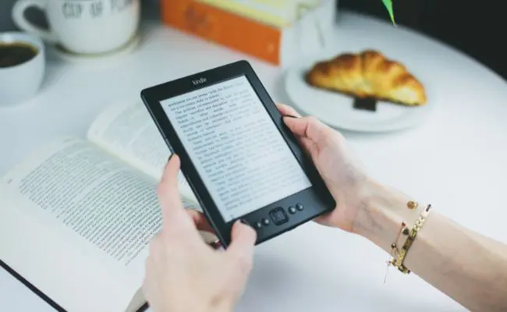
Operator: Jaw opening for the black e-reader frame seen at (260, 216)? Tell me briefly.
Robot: Maybe 11.2 centimetres.
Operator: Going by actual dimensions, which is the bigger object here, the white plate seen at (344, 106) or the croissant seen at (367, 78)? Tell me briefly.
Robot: The white plate is the bigger object.
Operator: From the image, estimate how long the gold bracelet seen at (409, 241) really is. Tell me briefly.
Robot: Best guess, 6.9 centimetres.
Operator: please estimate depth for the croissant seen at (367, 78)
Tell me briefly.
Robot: I'd estimate 115.1 centimetres.
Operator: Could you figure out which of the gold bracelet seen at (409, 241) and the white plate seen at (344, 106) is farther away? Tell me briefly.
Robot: The white plate is farther.
